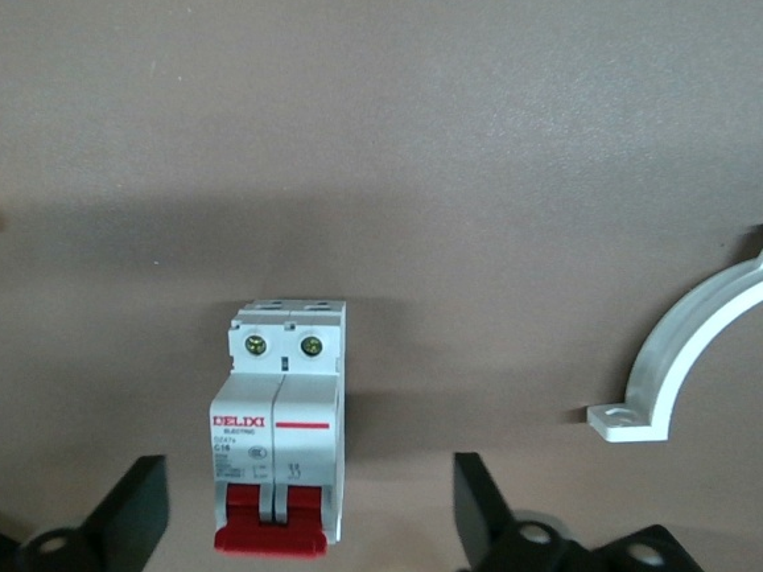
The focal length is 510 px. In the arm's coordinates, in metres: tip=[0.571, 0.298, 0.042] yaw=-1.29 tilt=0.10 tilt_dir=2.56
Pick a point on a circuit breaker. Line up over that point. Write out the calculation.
Circuit breaker: pixel (279, 424)
Going straight down, the gripper lands at: (310, 465)
Offset right in the picture ≈ -0.005 m
Offset up in the picture ≈ 0.023 m
Picture right, in the arm's axes = (cos(yaw), sin(yaw)) = (cos(-1.29), sin(-1.29)) = (0.277, -0.961)
Picture up, in the arm's axes = (-sin(yaw), cos(yaw)) = (0.961, 0.277)
Move = offset right · picture right + offset up · picture up = -0.005 · (0.277, -0.961) + 0.023 · (0.961, 0.277) = (0.021, 0.011) m
Target = tip + move = (0.571, 0.298) + (0.021, 0.011) = (0.592, 0.309) m
Length of the move = √(0.021² + 0.011²) = 0.024 m
Lined up already (within 0.02 m)? 0.024 ≥ 0.02, so no
